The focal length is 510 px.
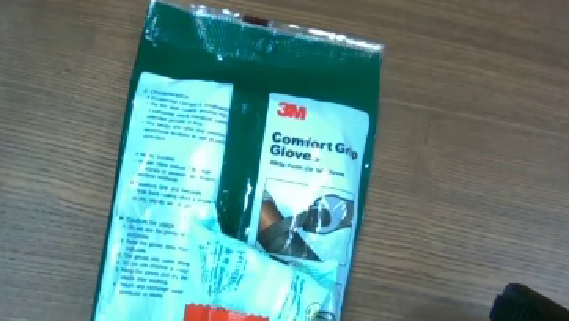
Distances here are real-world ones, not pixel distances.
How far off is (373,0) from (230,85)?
109 millimetres

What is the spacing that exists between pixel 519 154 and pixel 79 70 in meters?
0.26

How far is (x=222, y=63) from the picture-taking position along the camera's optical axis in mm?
276

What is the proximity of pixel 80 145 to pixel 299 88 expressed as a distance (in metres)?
0.12

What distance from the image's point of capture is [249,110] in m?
0.27

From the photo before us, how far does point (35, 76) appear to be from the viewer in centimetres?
26.0

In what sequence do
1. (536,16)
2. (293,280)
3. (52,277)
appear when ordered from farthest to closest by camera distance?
(536,16) > (52,277) > (293,280)

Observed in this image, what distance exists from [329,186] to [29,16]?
0.19 meters

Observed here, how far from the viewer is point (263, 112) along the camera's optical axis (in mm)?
273

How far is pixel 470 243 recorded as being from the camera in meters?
0.31

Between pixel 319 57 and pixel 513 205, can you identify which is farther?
pixel 513 205

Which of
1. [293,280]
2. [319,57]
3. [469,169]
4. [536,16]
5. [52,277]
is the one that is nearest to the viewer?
[293,280]

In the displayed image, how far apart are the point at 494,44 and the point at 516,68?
0.02 meters

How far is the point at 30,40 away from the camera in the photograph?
0.26m

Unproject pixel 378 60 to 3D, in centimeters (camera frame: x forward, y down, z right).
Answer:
(30.6, -5.9, 5.4)

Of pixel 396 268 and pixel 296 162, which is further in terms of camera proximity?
pixel 396 268

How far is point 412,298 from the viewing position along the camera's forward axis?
29.7 centimetres

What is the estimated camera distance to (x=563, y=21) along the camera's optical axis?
13.52 inches

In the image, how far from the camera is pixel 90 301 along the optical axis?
0.26 m

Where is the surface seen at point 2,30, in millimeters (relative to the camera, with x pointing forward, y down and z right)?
(259, -70, -153)

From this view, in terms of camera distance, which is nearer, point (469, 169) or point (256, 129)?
point (256, 129)

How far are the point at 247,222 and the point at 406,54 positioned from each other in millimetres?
142

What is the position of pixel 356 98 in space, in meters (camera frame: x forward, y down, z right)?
(0.293, -0.035, 0.040)
